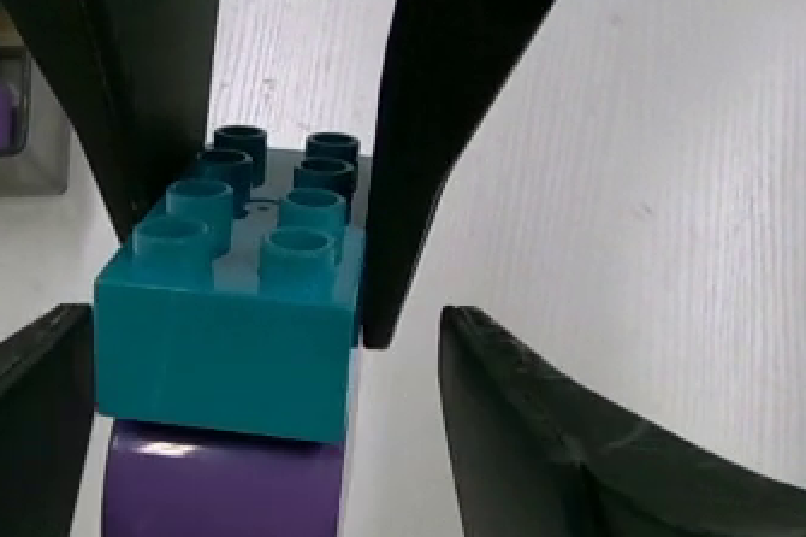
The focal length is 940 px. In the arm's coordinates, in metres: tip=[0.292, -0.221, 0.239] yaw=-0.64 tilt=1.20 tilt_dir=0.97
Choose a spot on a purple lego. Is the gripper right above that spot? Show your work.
Purple lego: pixel (203, 504)
Where the gripper would land: (261, 325)
Gap right in the image: about -0.005 m
Gap up in the image: about -0.028 m
Image right, in the arm's axes = (cos(yaw), sin(yaw)) = (cos(-0.64), sin(-0.64)) = (0.802, -0.597)
Image up, in the arm's axes = (-sin(yaw), cos(yaw)) = (0.597, 0.802)
Move = gap right * image right + gap up * image up = -0.005 * (0.802, -0.597) + (-0.028) * (0.597, 0.802) = (-0.021, -0.019) m
New position = tip + move = (0.292, -0.221) + (-0.021, -0.019) = (0.271, -0.240) m
Length of the move = sqrt((-0.021)^2 + (-0.019)^2) = 0.028 m
Lined up (within 0.02 m)? 0.028 >= 0.02, so no
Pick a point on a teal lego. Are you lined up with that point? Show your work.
Teal lego: pixel (224, 307)
Where the gripper would land: (261, 325)
Gap right in the image: about 0.000 m
Gap up in the image: about -0.005 m
Image right, in the arm's axes = (cos(yaw), sin(yaw)) = (cos(-0.64), sin(-0.64)) = (0.802, -0.597)
Image up, in the arm's axes = (-sin(yaw), cos(yaw)) = (0.597, 0.802)
Move = gap right * image right + gap up * image up = 0.000 * (0.802, -0.597) + (-0.005) * (0.597, 0.802) = (-0.003, -0.004) m
New position = tip + move = (0.292, -0.221) + (-0.003, -0.004) = (0.289, -0.225) m
Length of the move = sqrt((-0.003)^2 + (-0.004)^2) = 0.005 m
Lined up (within 0.02 m)? 0.005 < 0.02, so yes
